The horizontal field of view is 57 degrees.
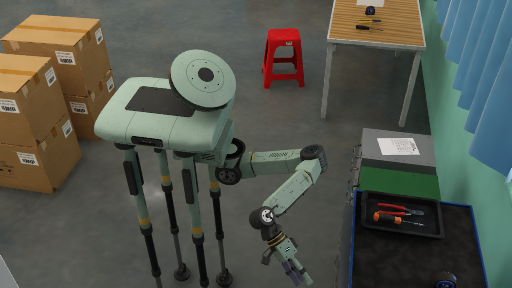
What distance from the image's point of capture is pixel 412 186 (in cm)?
244.0

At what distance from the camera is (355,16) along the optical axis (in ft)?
12.241

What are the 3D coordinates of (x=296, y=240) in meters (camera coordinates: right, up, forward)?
(0.254, -0.606, 2.952)

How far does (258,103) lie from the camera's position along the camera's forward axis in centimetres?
412.1

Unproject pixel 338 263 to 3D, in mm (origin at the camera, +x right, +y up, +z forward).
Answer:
(318, -461, 1815)

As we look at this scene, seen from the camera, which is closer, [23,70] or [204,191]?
[23,70]

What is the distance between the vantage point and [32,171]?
10.372 ft

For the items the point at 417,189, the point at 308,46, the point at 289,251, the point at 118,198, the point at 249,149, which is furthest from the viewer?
the point at 308,46

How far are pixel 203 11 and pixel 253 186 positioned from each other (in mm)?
3028

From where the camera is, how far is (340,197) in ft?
10.622

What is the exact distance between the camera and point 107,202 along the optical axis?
10.543ft

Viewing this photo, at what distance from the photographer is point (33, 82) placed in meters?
2.904

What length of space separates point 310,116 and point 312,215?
43.77 inches

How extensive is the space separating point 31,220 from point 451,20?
9.688 ft

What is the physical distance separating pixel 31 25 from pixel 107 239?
169.3 centimetres

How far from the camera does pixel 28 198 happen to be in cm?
324.7

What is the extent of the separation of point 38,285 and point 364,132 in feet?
6.872

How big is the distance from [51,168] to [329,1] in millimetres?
3987

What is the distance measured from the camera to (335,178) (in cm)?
338.3

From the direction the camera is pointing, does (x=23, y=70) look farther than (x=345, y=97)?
No

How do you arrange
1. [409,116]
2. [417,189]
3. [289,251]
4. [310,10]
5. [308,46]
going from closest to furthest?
[289,251] < [417,189] < [409,116] < [308,46] < [310,10]

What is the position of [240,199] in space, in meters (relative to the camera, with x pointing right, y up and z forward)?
(-0.106, -0.381, 3.228)

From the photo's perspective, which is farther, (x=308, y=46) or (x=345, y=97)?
(x=308, y=46)
